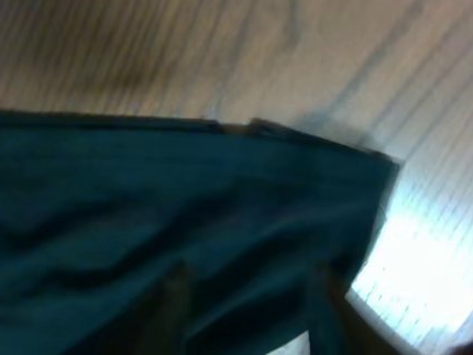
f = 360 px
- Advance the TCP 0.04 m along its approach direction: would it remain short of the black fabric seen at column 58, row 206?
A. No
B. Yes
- B
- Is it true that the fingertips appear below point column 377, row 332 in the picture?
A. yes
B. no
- B
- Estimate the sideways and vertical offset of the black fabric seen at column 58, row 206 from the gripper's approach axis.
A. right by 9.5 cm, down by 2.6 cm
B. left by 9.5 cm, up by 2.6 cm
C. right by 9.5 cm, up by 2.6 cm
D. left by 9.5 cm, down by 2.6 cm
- D
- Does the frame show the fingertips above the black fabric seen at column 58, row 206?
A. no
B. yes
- A
